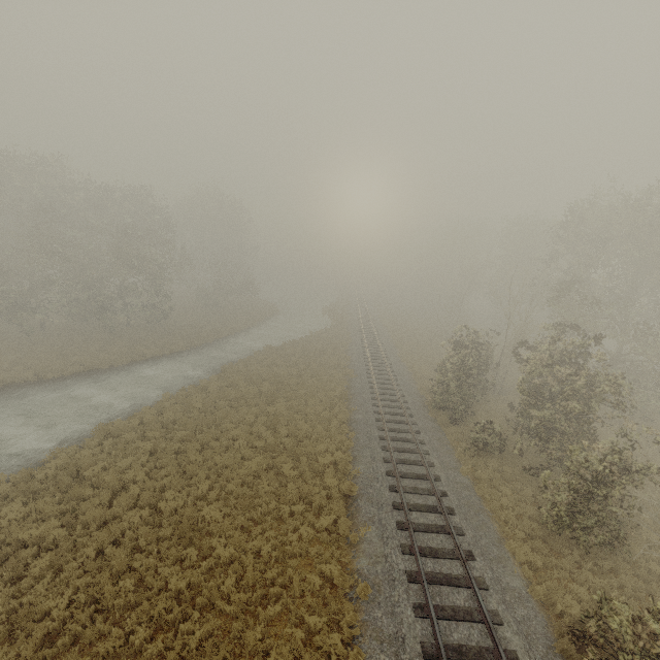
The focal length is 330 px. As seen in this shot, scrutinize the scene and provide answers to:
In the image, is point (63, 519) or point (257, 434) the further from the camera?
point (257, 434)

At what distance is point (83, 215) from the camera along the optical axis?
2977 cm

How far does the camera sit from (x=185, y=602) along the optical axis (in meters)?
9.70

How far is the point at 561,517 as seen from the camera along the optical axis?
38.0ft

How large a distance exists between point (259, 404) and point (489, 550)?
1483 centimetres

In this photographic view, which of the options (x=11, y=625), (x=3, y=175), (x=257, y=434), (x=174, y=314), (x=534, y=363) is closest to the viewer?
(x=11, y=625)

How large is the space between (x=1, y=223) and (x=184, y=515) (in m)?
33.2

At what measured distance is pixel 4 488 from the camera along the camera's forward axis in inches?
509

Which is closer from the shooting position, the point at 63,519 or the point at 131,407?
the point at 63,519

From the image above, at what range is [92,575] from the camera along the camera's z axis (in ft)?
33.5

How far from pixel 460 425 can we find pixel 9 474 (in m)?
23.4

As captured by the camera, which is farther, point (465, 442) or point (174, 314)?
point (174, 314)

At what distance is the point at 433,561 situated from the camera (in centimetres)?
1101

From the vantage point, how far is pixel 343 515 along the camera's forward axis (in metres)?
12.9

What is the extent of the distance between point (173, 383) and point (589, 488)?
80.2ft

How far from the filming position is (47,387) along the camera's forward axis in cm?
2227

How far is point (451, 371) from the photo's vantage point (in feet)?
68.0

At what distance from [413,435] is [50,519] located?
1629cm

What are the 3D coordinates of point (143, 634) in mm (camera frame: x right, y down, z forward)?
(-4852, 7943, 8602)

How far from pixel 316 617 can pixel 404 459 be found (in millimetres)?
8440

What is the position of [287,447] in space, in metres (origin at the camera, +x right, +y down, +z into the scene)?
(-2.25, 6.16, 17.36)

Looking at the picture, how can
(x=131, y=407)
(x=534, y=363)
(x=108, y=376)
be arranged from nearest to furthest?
(x=534, y=363) < (x=131, y=407) < (x=108, y=376)
